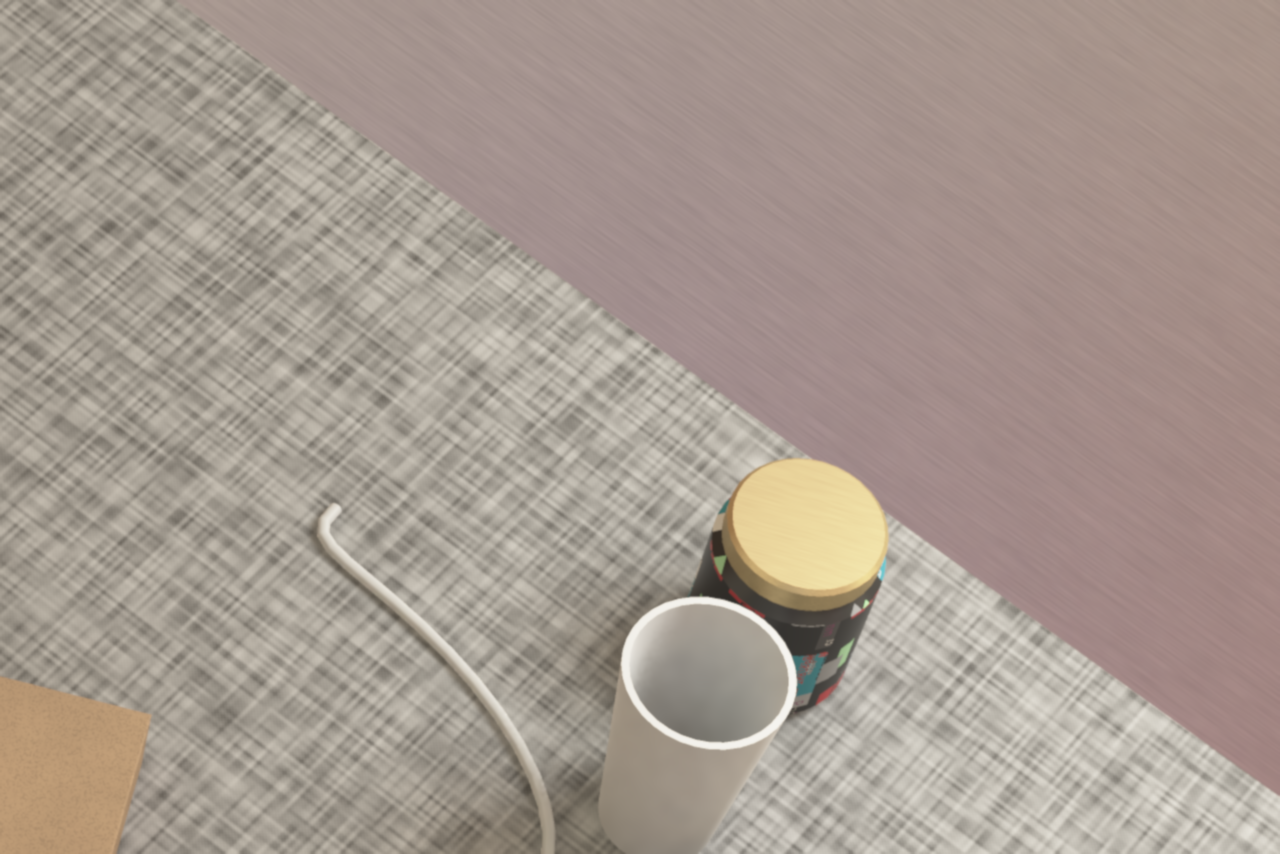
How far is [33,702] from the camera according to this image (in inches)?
78.48

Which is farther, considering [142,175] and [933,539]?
[933,539]

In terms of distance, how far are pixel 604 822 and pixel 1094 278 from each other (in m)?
1.411

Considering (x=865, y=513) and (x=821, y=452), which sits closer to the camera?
(x=865, y=513)

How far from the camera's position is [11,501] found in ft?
6.874

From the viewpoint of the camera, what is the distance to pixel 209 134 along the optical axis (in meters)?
2.225

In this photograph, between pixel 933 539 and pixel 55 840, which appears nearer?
pixel 55 840

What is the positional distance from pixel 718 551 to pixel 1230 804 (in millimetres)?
256

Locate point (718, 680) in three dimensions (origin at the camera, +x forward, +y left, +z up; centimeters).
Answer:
(202.9, -3.2, -10.3)

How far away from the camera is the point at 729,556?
2041 millimetres

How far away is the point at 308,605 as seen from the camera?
209.3 centimetres

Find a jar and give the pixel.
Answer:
(800, 563)

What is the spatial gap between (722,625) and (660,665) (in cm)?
3.4

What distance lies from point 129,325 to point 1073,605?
1.206 m

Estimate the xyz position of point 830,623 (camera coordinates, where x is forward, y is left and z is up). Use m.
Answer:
(2.043, -0.078, -0.081)

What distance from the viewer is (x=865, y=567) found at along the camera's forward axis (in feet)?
6.685

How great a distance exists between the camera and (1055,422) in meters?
3.324

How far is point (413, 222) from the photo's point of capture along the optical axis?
2.218 metres
